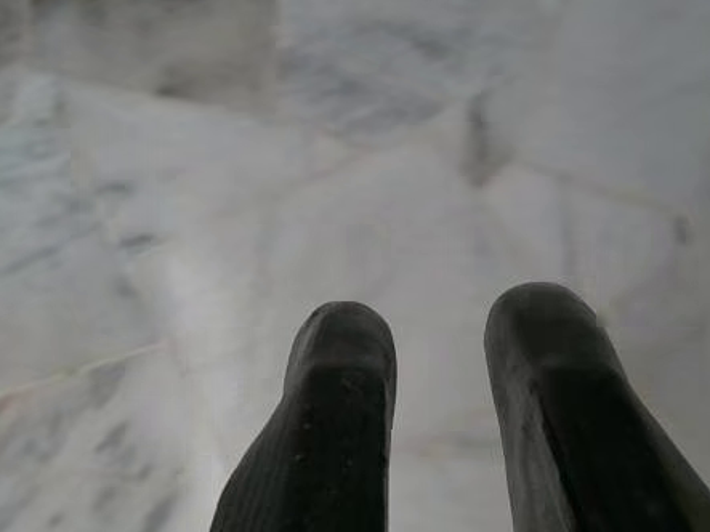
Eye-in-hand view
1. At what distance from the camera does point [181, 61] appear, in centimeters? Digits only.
84.2
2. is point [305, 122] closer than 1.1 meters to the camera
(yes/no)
Yes.
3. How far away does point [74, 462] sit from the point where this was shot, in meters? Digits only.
0.680
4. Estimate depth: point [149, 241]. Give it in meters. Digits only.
0.760
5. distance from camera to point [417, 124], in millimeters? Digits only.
766
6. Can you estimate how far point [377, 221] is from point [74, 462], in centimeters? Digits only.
40.6
